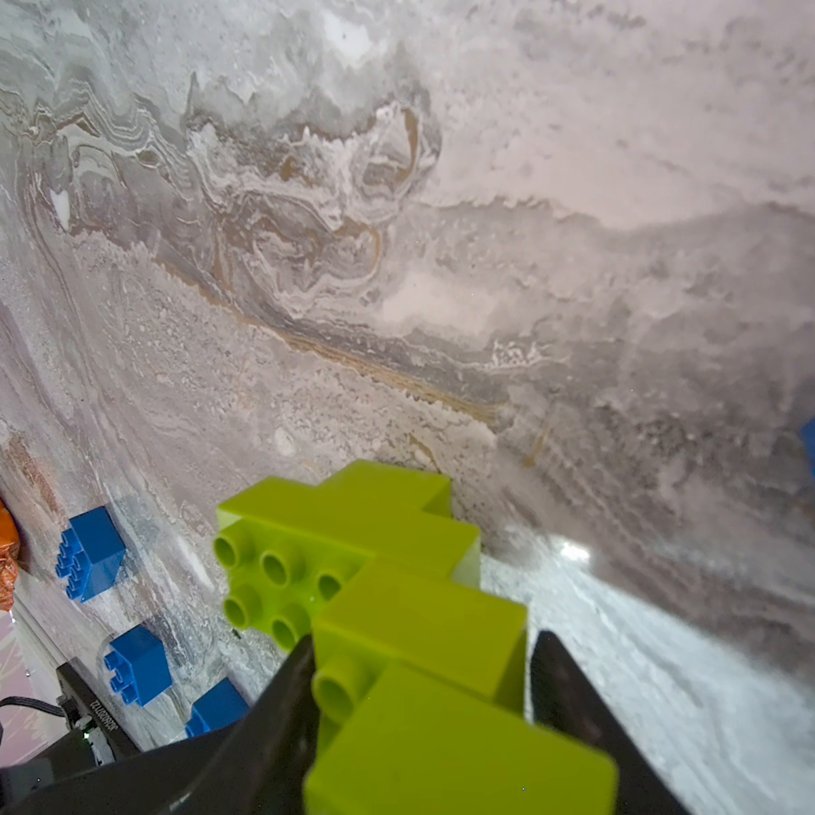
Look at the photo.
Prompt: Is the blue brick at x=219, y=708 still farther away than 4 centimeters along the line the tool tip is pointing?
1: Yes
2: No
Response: 1: Yes

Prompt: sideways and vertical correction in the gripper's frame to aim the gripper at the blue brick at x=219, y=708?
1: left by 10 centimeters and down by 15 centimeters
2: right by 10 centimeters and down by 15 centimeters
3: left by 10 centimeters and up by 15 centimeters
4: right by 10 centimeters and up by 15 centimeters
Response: 1: left by 10 centimeters and down by 15 centimeters

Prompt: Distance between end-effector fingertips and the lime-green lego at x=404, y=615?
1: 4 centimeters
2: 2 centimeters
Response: 2: 2 centimeters

